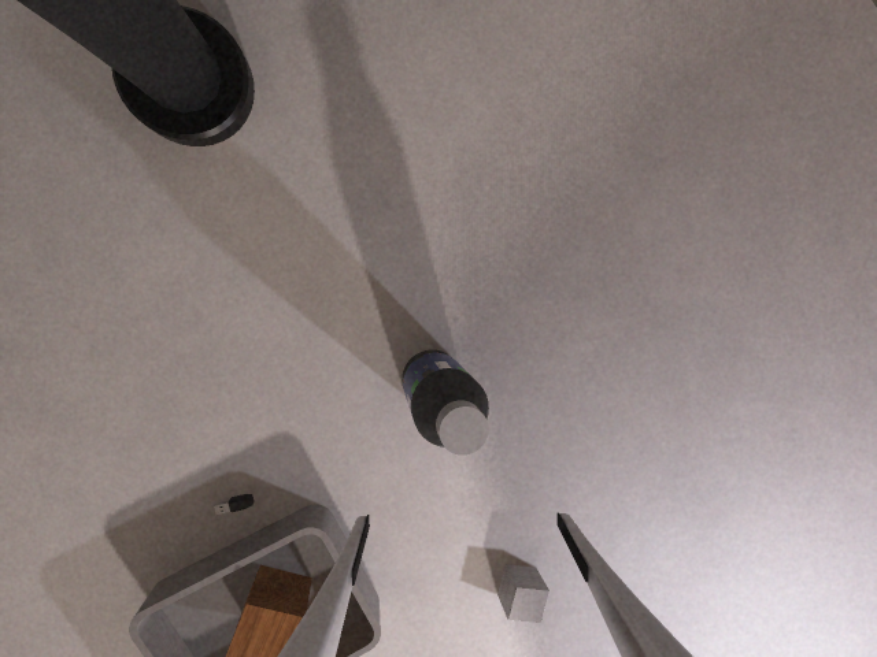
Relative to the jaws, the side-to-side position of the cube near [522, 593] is 68 mm to the right.
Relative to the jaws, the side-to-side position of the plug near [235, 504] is 175 mm to the left.
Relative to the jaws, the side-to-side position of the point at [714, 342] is 264 mm to the right.
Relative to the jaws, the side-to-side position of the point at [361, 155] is 69 mm to the left.
